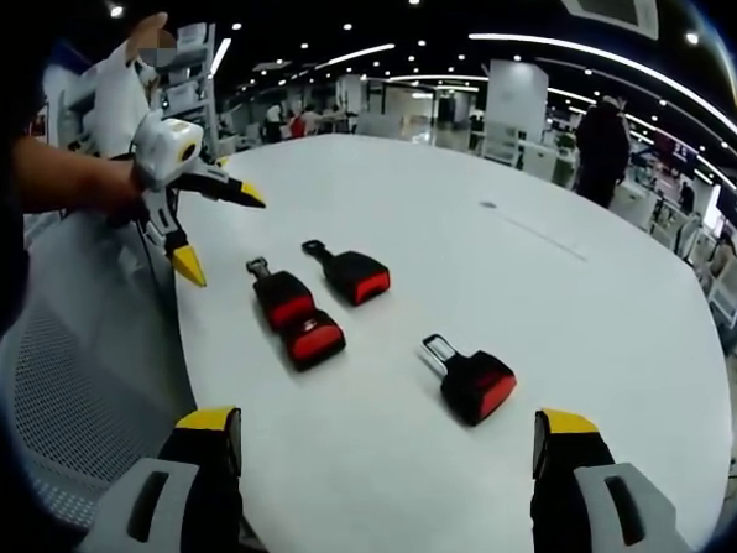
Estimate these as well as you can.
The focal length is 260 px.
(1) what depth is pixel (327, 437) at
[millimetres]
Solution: Close to 173 millimetres.
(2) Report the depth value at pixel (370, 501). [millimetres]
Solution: Estimated at 132 millimetres.
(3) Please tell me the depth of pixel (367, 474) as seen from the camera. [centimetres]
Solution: That's 14.9 centimetres.
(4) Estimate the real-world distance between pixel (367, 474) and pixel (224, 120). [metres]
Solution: Looks like 6.389 metres.
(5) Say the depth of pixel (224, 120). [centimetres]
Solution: Estimated at 439.2 centimetres.
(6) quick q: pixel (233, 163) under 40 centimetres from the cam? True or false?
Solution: False
